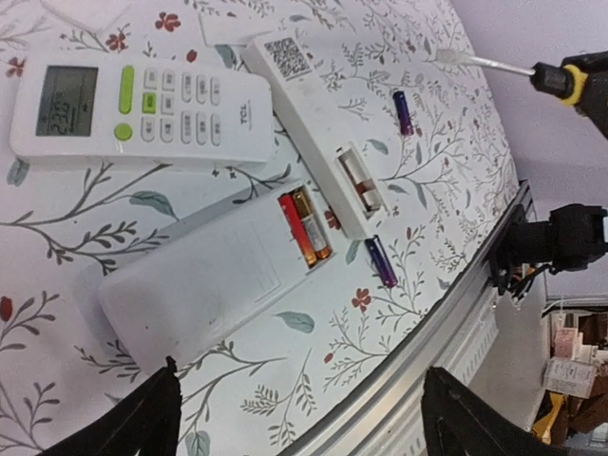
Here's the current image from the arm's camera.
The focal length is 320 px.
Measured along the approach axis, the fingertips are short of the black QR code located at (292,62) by 150 millimetres.
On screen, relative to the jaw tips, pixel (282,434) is lower.
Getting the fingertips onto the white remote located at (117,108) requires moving 87 millimetres left, 80 millimetres up and 76 millimetres forward.
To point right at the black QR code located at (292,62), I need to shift 7 millimetres left and 98 millimetres up.
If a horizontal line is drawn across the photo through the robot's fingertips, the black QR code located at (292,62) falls above it.
